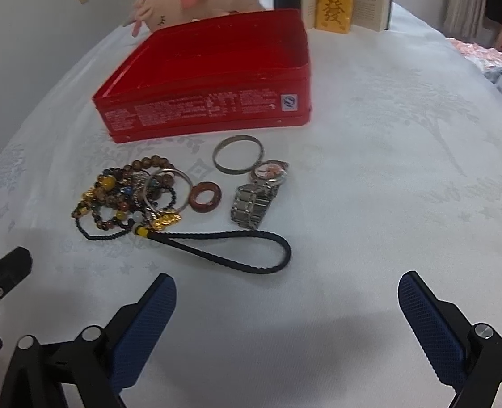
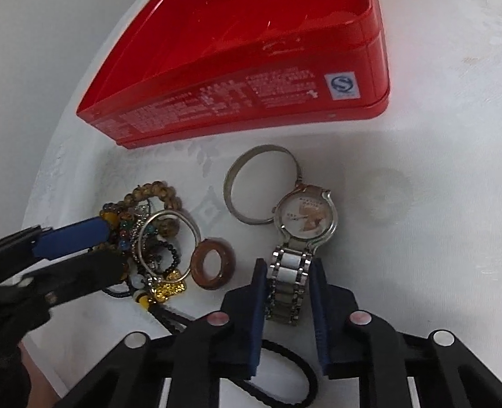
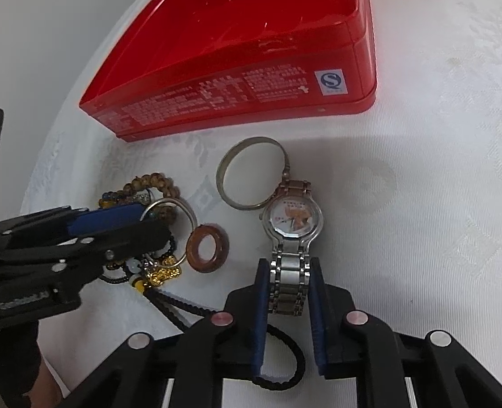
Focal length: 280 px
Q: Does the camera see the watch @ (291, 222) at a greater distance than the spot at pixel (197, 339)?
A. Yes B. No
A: A
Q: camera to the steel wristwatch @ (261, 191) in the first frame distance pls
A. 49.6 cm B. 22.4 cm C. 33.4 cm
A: B
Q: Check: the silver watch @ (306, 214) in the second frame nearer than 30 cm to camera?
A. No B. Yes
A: B
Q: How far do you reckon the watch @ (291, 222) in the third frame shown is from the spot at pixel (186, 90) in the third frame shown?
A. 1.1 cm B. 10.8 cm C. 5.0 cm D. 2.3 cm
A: B
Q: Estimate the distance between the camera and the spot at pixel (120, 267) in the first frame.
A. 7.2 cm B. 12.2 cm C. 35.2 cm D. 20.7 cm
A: D
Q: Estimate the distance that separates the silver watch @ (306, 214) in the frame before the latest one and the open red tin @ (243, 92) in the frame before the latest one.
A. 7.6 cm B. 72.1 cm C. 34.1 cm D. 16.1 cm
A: A
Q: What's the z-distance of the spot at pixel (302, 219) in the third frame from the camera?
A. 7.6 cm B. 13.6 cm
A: B
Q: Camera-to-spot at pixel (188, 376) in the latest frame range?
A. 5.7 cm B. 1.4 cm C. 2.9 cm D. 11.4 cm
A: A
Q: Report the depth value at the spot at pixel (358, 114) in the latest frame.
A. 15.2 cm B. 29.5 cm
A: A
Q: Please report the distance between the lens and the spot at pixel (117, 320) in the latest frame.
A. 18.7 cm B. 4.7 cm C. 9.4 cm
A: A
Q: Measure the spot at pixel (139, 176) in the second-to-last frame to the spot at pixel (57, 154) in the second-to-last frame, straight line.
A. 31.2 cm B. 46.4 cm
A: A
